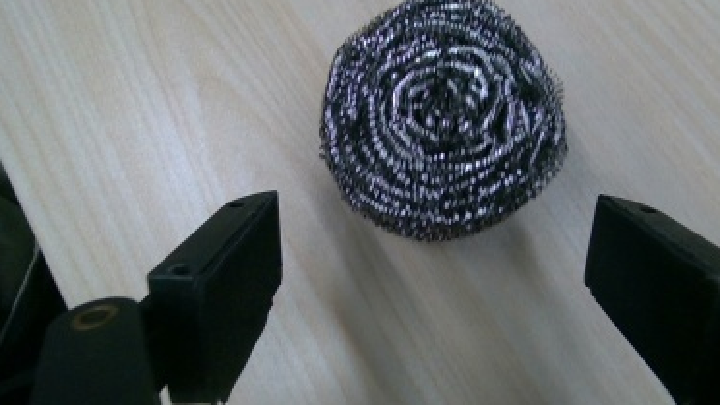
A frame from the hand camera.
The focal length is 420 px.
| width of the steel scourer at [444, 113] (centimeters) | 5.4 |
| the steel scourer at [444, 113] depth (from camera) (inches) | 3.6 |
